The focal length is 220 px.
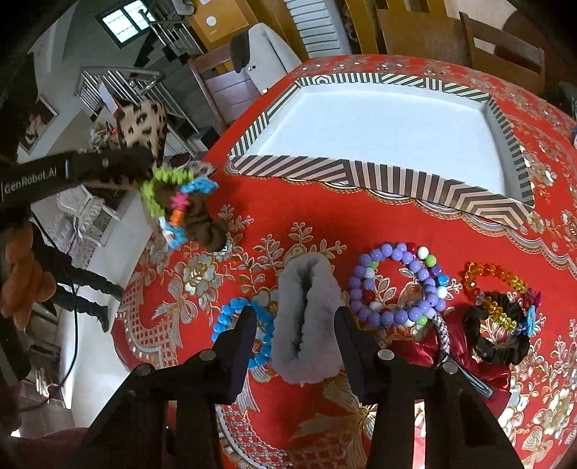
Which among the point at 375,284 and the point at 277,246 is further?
the point at 277,246

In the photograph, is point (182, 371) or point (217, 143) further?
point (217, 143)

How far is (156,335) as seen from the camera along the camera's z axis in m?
0.21

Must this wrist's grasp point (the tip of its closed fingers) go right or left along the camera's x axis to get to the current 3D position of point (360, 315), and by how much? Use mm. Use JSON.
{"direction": "right", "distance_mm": 46}

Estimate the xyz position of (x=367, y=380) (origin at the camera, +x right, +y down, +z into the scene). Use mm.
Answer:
(25, 40, 62)

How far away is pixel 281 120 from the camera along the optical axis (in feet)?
0.98

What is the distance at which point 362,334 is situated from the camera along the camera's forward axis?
83mm

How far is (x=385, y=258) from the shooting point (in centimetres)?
16.4

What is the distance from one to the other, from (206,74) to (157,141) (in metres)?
0.97

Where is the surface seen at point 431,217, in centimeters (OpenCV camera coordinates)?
(12.3, -3.4, 16.5)

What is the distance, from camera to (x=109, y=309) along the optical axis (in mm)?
1541

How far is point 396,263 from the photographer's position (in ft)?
0.53

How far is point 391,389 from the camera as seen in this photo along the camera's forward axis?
5.4cm

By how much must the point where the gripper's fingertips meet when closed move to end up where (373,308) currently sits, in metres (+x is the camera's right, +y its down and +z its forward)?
(0.056, 0.000, 0.017)

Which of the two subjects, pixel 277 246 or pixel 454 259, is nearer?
pixel 454 259

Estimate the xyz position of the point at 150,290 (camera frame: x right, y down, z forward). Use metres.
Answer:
(-0.186, 0.045, 0.249)

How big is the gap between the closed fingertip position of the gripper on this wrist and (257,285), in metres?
0.07

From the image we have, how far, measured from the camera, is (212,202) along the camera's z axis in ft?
0.90

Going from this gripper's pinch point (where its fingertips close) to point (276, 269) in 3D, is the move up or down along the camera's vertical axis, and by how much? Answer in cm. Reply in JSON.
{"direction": "up", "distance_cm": 2.5}

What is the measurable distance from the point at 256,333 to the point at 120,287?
2041 mm

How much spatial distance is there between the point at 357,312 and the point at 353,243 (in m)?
0.06

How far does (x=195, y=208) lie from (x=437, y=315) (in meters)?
0.18

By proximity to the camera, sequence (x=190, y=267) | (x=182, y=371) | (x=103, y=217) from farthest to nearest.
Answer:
1. (x=103, y=217)
2. (x=190, y=267)
3. (x=182, y=371)

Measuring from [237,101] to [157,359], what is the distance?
3.329ft

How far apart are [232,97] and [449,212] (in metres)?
1.00

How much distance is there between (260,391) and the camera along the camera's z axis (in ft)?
0.50

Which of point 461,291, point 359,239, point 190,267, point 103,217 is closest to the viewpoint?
point 461,291
